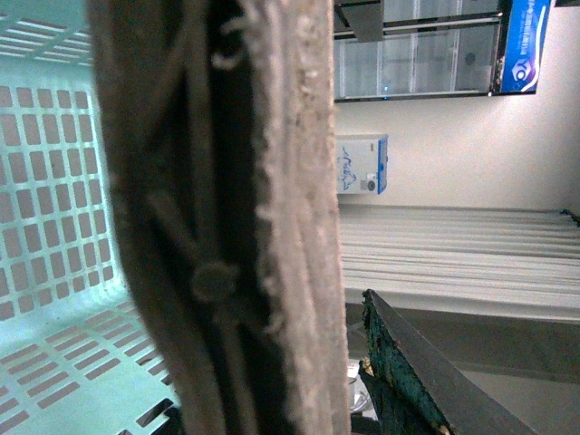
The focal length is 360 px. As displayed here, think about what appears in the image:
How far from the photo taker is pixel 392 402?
0.080 meters

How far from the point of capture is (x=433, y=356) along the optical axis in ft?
0.238

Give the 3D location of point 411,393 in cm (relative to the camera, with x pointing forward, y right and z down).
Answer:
(7.1, 2.4, 3.4)

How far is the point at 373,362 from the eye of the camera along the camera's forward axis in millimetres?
91

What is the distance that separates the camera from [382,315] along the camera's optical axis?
86 mm

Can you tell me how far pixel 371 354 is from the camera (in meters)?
0.092

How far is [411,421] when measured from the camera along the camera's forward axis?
0.071 meters

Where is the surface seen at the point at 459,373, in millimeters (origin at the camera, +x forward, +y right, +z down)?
(69, 32, 29)

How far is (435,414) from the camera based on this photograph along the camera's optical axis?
0.203 feet

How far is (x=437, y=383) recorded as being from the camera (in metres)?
0.066
